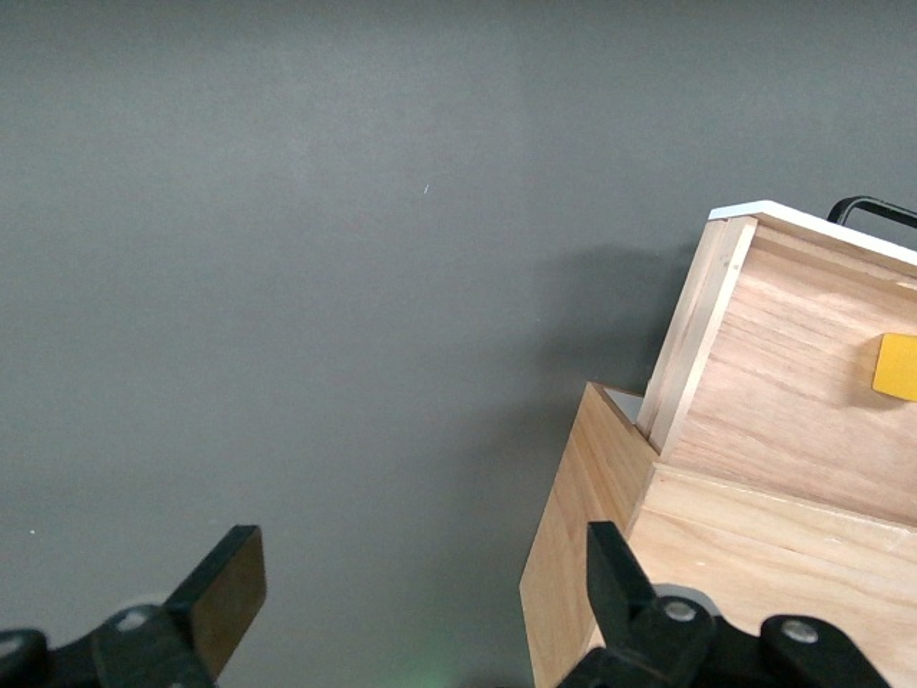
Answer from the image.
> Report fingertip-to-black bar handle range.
447 mm
